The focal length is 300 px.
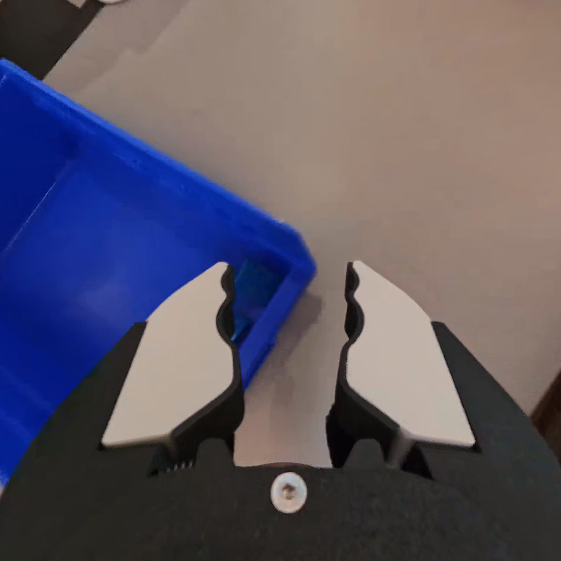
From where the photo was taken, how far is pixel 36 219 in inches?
12.32

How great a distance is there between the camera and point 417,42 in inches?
11.34

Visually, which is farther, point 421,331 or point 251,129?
point 251,129

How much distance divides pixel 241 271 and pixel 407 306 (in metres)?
0.190

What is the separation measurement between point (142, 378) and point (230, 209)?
14.2 cm

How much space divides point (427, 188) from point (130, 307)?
11.63 inches

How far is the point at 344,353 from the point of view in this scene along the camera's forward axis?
80 mm

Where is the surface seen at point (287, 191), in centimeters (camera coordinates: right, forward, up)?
(0.8, 28.3, 8.3)

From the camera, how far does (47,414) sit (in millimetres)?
221

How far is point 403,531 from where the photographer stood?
4.3 cm

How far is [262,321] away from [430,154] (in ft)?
0.713

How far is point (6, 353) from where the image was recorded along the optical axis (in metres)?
0.258

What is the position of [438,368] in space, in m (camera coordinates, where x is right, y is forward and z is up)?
(0.041, 0.074, -0.023)

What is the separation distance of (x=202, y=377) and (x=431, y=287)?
0.765 ft

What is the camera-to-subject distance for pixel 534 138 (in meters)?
0.258

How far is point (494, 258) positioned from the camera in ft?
0.810

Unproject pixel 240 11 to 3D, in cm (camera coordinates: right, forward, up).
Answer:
(-4.1, 32.1, 28.2)

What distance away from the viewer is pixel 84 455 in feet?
0.192

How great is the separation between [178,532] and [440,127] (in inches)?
13.11
